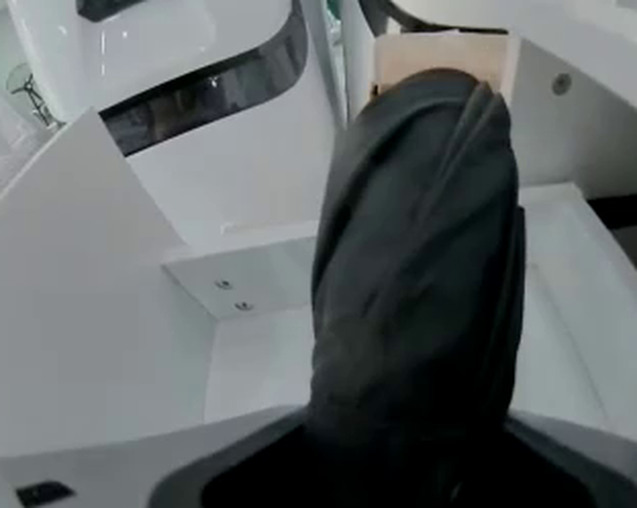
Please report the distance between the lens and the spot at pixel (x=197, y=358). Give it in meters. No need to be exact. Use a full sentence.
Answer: The spot at pixel (x=197, y=358) lies at roughly 0.24 m from the camera.
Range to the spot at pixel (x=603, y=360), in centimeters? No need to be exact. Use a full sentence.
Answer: The spot at pixel (x=603, y=360) sits 13 cm from the camera.
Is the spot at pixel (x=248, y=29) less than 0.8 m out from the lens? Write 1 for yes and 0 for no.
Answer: 1
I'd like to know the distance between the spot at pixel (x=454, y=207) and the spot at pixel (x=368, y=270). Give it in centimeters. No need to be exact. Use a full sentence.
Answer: distance from the spot at pixel (x=454, y=207) to the spot at pixel (x=368, y=270) is roughly 3 cm
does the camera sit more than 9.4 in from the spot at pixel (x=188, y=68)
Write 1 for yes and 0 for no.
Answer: 1
